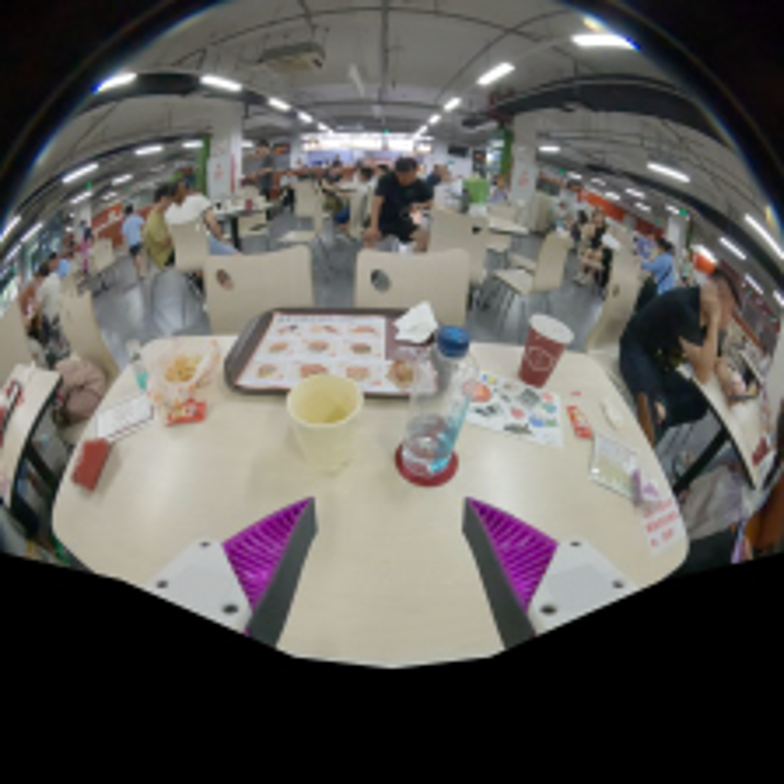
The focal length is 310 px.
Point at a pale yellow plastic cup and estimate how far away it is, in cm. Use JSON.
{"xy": [323, 411], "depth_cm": 41.4}
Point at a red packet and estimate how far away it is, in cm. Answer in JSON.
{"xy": [582, 425], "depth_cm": 49.6}
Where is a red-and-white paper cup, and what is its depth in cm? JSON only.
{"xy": [547, 337], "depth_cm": 49.3}
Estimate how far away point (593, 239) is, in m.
3.471
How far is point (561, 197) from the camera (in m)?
5.526
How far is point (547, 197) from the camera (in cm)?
509.0
